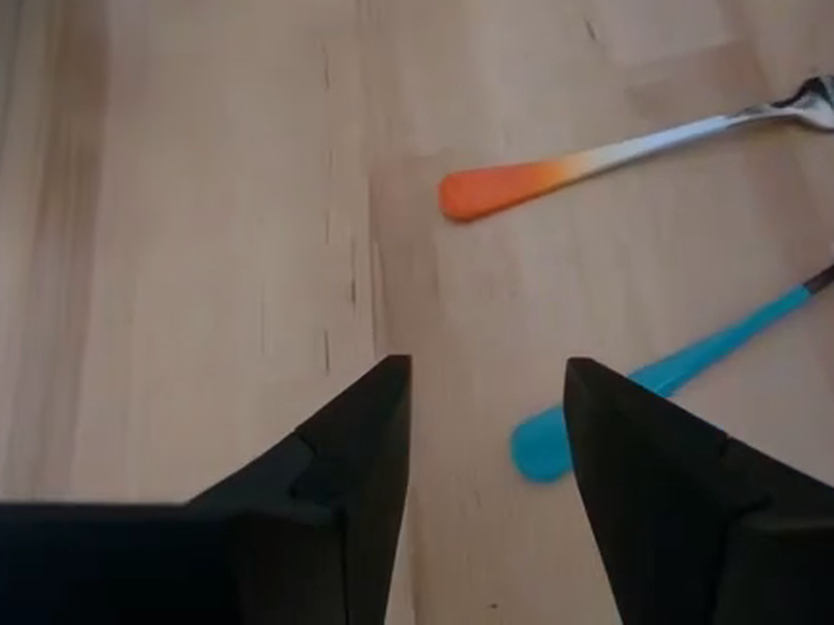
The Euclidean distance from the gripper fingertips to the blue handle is 79 mm.
